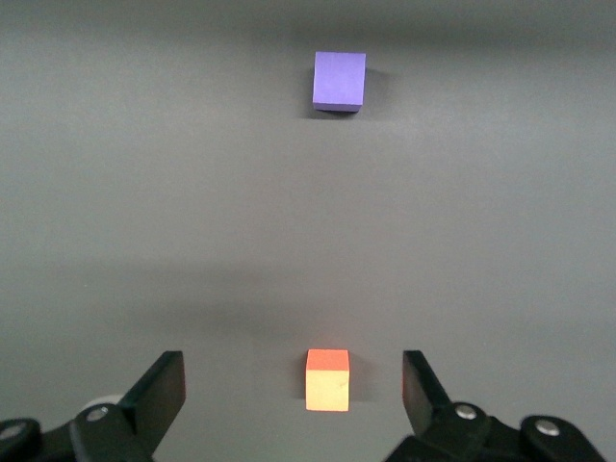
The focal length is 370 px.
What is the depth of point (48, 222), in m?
0.560
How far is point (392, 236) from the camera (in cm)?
53.5
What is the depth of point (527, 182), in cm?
51.2
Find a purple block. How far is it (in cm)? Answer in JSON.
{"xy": [339, 71], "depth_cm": 44.6}
